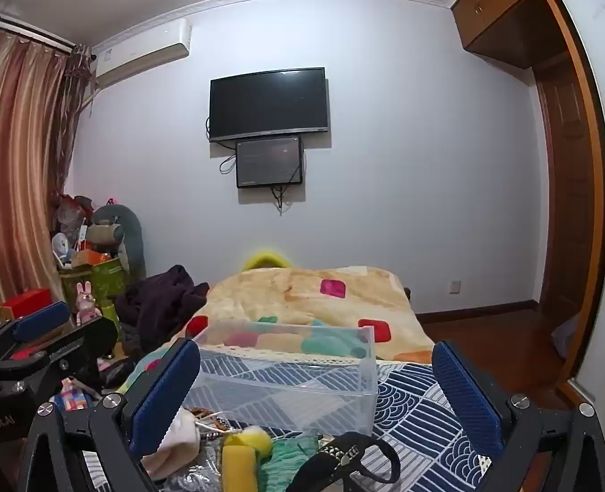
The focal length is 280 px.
Query: The spot at pixel x=177, y=208 or the spot at pixel x=155, y=406, farther from camera?
Result: the spot at pixel x=177, y=208
Query: How far away from the viewer does the spot at pixel x=238, y=440 sit?
Result: 0.21 meters
Query: distance camera the spot at pixel x=422, y=237
Result: 1.66 meters
Query: What's the camera depth reading for the spot at pixel x=394, y=400?
Result: 0.31 meters
Query: Looking at this photo, what's the depth of the spot at pixel x=477, y=319?
Result: 1.69 meters
Query: What's the distance to the spot at pixel x=491, y=110 from the camera position?
Result: 1.48 meters
Query: Can you estimate how far the spot at pixel x=491, y=110 is from the spot at pixel x=477, y=319?
Result: 1.55 meters
